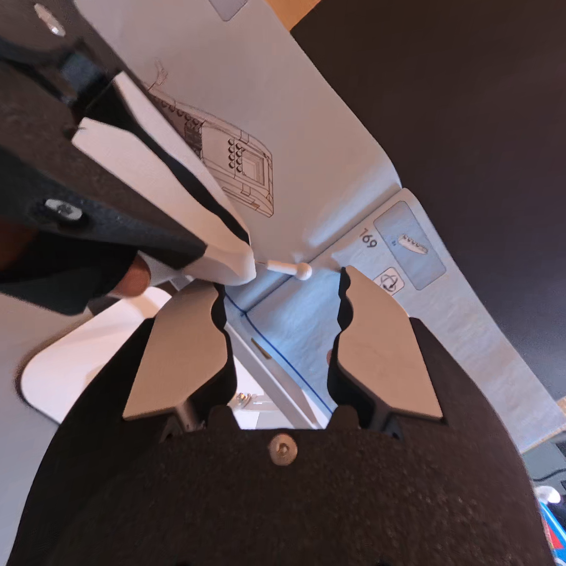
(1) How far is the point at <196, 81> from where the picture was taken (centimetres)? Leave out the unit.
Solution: 14.1
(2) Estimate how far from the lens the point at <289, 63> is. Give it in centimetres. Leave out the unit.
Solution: 13.7
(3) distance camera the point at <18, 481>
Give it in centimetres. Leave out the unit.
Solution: 15.4
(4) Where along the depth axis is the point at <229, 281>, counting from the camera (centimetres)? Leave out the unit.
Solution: 10.9
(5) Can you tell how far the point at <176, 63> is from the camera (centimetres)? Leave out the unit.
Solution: 14.0
